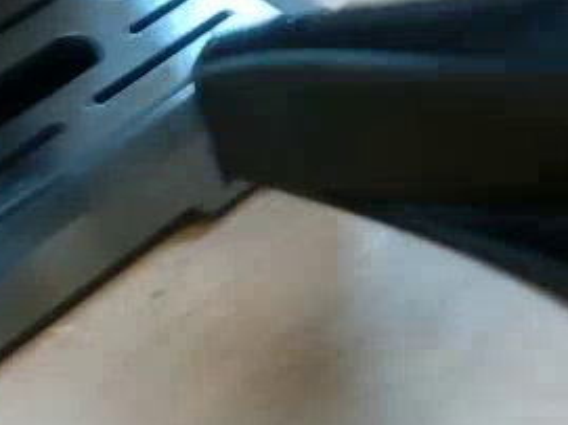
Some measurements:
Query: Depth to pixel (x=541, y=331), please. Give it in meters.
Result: That's 0.441 m.
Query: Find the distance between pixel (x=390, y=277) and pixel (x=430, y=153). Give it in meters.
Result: Straight line: 0.295 m.
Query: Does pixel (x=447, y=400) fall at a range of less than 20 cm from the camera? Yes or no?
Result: no
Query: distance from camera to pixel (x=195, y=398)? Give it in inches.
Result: Close to 15.8 in.
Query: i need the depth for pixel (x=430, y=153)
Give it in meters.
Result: Looks like 0.155 m.
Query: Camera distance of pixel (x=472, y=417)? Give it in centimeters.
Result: Somewhere near 41.2 cm.
